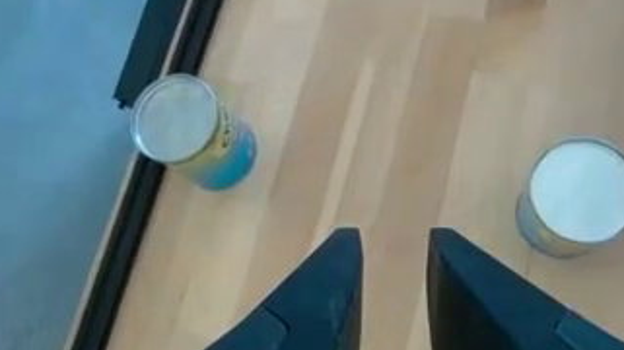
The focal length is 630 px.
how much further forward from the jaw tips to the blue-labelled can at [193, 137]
333mm

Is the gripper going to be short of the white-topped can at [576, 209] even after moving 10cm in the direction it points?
yes

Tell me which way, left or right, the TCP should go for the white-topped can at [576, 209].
right

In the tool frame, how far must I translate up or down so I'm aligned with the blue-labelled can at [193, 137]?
93mm down

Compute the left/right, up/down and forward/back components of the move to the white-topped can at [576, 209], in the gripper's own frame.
142mm right; 116mm down; 263mm forward

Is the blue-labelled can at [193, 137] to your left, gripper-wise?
yes

